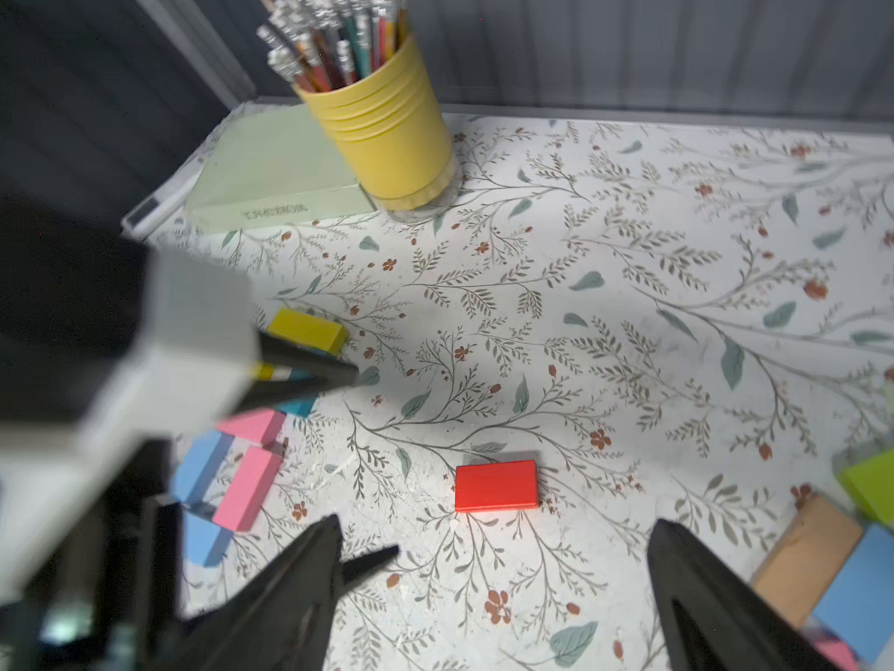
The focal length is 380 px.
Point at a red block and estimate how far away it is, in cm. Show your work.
Location: (499, 486)
Endpoints: (455, 488), (536, 484)
Size in the image = √((536 - 455)² + (488 - 484)²) = 81 px
Real size ≈ 6.0 cm
Distance from the camera = focal length × real size / size in the image = 380 × 6.0 / 81 = 28.1 cm
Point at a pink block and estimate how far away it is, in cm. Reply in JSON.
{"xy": [240, 507], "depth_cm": 31.4}
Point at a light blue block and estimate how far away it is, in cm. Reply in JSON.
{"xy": [871, 594], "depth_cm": 20.1}
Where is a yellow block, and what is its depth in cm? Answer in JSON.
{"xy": [296, 327], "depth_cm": 39.2}
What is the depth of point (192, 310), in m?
0.081
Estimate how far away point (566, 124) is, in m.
0.455
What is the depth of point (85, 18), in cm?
54.5
